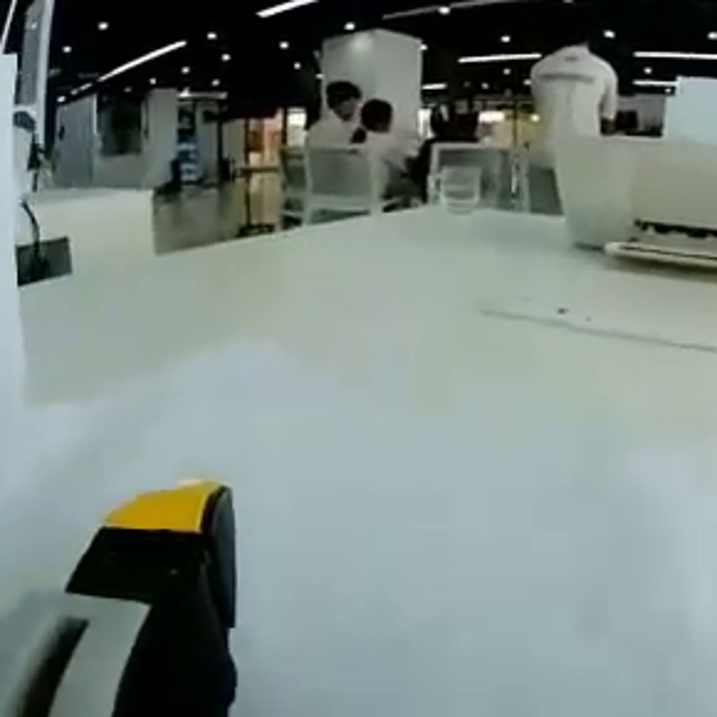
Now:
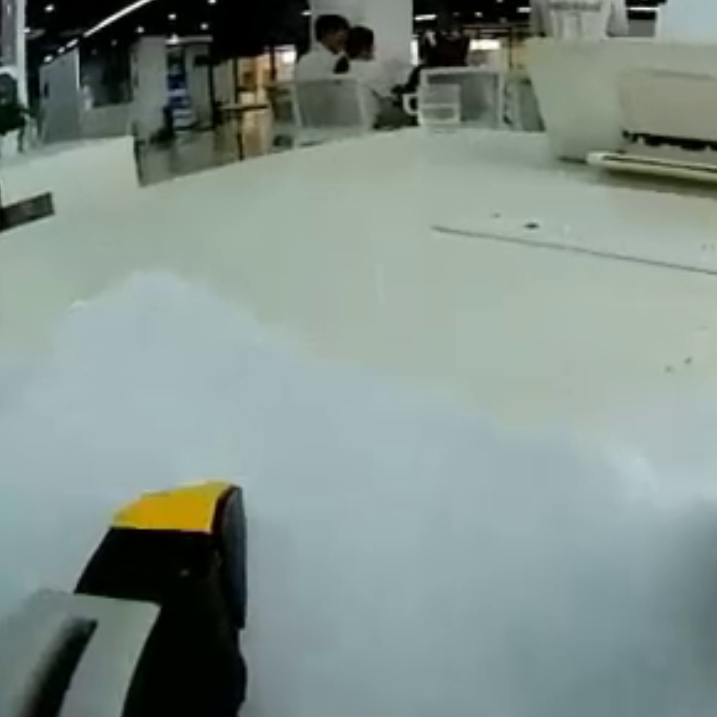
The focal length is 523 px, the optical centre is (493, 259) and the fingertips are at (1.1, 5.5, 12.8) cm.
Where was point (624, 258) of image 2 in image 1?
[636, 338]
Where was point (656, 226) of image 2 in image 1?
[665, 309]
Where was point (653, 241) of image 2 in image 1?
[663, 322]
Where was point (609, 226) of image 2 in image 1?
[623, 309]
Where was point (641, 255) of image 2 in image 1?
[651, 336]
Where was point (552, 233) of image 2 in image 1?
[572, 316]
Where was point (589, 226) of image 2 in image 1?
[605, 309]
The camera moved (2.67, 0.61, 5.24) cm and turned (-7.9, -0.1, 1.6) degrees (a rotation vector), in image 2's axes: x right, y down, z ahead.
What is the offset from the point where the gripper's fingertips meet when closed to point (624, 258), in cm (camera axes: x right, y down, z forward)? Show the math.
Same point in image 1: (636, 338)
Lens distortion: too large to triangulate
Depth ≈ 29.9 cm
Right of the camera ≈ 7.7 cm
Down from the camera ≈ 0.0 cm
From the fingertips = (right, down, depth) - fingertips = (7.7, 0.0, 29.9) - (1.1, 5.5, 12.8) = (6.6, -5.5, 17.1) cm
Between the fingers? no
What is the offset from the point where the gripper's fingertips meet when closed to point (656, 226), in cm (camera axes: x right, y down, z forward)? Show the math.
Same point in image 1: (665, 309)
Lens distortion: too large to triangulate
Depth ≈ 36.1 cm
Right of the camera ≈ 11.7 cm
Down from the camera ≈ -2.4 cm
From the fingertips = (right, down, depth) - fingertips = (11.7, -2.4, 36.1) - (1.1, 5.5, 12.8) = (10.6, -7.9, 23.3) cm
Between the fingers? no
